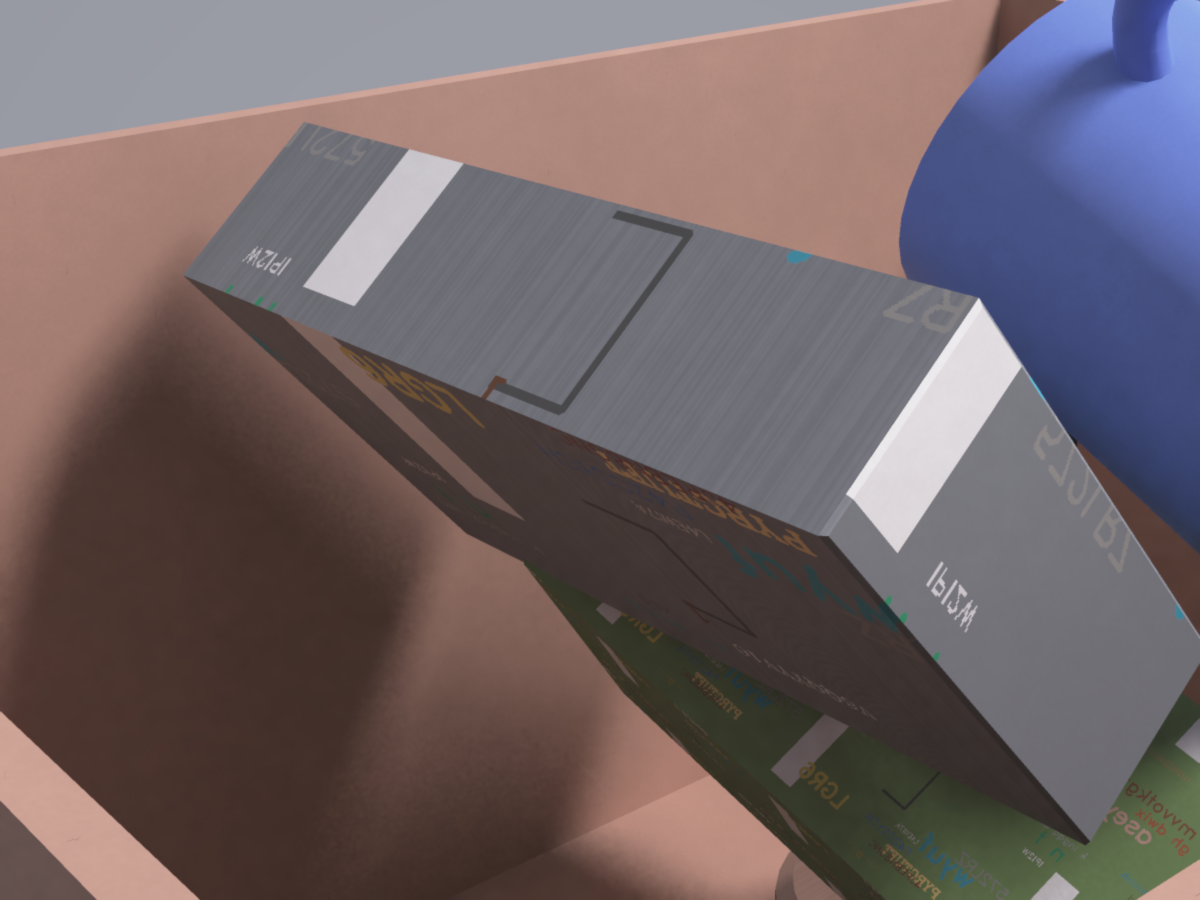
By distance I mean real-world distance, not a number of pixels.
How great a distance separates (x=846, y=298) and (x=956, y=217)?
0.103 meters

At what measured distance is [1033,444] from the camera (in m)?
0.269

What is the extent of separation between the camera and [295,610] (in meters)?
0.446

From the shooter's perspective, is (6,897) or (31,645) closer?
(6,897)

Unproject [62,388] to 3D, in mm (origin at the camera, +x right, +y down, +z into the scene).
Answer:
(-111, -13, 391)

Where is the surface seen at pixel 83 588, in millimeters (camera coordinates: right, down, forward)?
(-111, 30, 408)

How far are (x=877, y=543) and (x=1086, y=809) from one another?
0.265ft

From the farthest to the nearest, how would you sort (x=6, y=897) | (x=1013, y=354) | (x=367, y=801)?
1. (x=367, y=801)
2. (x=1013, y=354)
3. (x=6, y=897)

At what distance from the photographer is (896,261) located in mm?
549

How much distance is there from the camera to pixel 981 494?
264 mm

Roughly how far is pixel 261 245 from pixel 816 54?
0.651 ft

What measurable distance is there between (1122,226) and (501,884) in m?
0.265

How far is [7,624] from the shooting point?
39.9cm

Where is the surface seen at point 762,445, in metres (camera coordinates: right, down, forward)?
(0.022, -0.001, 0.260)

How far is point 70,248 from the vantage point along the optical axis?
0.383m

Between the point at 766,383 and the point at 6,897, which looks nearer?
the point at 6,897

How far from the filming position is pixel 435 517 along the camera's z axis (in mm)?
465

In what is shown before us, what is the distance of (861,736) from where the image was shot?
0.371 meters

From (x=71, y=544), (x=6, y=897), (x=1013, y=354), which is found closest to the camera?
(x=6, y=897)

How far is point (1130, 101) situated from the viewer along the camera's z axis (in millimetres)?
342

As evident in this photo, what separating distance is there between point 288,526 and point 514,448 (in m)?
0.134

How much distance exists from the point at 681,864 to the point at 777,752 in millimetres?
155
